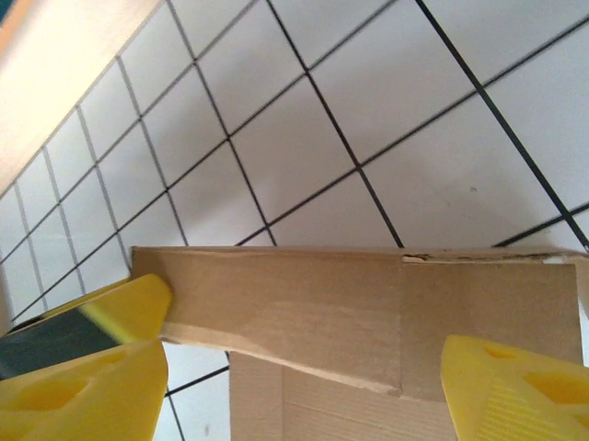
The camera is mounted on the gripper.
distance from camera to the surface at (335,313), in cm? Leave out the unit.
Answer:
13.0
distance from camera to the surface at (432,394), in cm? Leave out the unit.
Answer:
11.3
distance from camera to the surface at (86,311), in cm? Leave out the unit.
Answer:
13.9
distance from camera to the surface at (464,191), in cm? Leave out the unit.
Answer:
25.2
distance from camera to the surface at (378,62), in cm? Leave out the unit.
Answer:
28.5
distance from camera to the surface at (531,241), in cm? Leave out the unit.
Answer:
23.1
